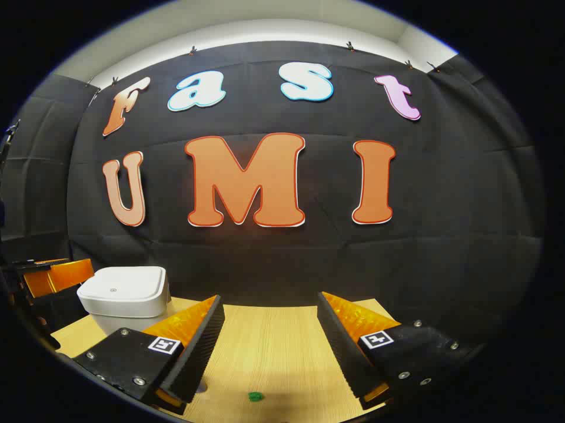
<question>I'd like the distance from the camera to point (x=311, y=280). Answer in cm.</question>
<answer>60.6 centimetres.</answer>
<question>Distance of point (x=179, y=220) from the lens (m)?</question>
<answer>0.545 metres.</answer>
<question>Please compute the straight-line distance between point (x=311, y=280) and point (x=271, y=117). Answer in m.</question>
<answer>0.605 metres.</answer>
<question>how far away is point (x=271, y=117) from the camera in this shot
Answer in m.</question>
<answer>0.511 metres.</answer>
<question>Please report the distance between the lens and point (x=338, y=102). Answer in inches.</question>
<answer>20.3 inches.</answer>
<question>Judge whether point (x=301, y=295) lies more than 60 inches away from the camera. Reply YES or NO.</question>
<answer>NO.</answer>
